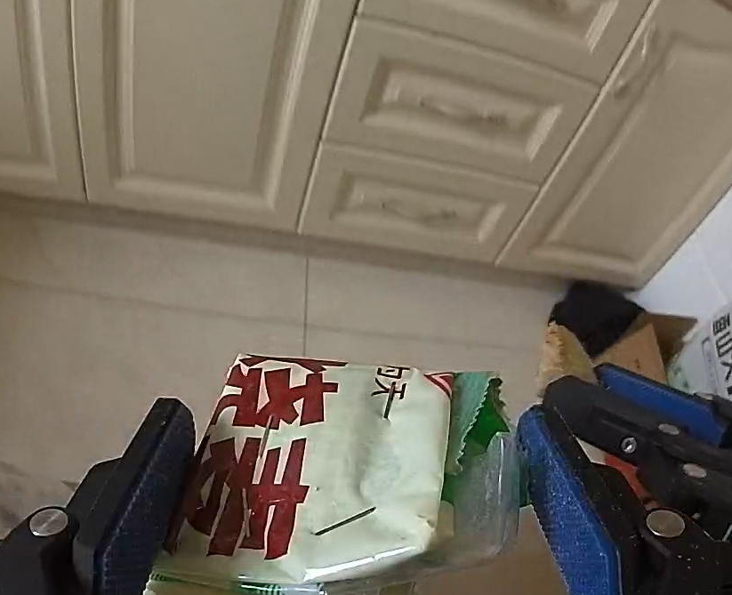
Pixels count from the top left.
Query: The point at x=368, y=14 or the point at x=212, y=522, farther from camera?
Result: the point at x=368, y=14
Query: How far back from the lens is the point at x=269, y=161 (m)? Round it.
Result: around 0.93 m
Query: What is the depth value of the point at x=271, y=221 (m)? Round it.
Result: around 1.05 m
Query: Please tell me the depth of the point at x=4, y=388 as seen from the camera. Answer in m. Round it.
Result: around 0.79 m
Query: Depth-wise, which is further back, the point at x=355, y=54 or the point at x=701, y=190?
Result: the point at x=701, y=190
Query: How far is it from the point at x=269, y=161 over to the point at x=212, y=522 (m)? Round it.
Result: around 0.89 m
